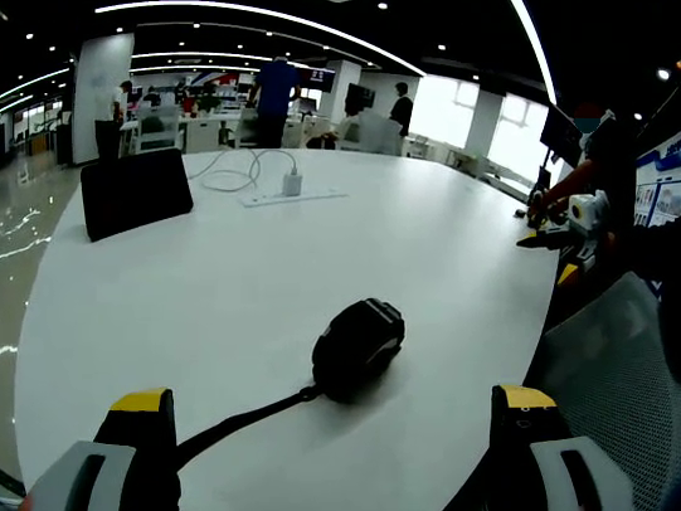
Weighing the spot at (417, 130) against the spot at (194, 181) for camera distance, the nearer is the spot at (194, 181).
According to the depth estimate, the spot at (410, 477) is 16.2 cm from the camera.
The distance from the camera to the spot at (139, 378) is 18.5 cm.
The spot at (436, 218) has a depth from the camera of 72.9 cm.
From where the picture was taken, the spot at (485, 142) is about 479.8 cm away.
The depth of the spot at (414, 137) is 589.5 cm.
